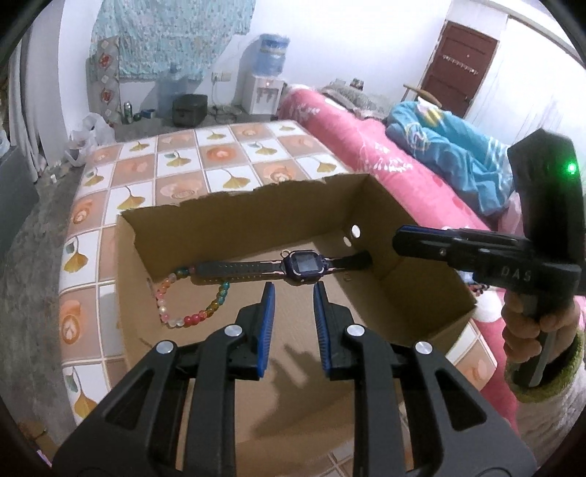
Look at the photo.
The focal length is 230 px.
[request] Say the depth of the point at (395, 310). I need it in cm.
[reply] 28.4 centimetres.
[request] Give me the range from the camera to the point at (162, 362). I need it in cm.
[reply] 5.7 centimetres.
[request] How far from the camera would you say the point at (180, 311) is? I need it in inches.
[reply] 8.6 inches.
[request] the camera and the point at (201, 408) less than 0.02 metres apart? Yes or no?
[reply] No.
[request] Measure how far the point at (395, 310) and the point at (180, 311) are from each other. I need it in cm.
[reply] 28.1 centimetres.
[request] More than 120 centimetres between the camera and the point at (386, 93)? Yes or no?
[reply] Yes.
